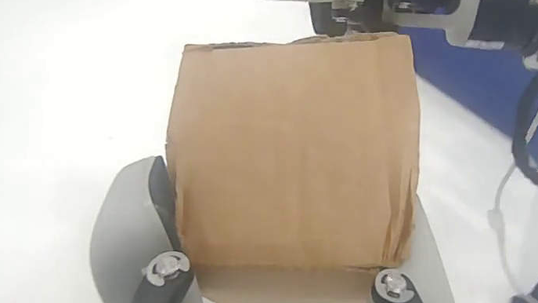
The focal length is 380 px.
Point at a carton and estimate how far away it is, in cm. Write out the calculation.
Location: (291, 144)
Endpoints: (168, 171), (419, 171)
Size in pixels = 419 - 168 = 251 px
True size ≈ 7.8 cm
Distance = focal length * true size / size in pixels = 380 * 7.8 / 251 = 11.8 cm
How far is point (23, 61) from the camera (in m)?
0.313
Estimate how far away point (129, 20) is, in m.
0.396
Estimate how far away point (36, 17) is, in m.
0.352
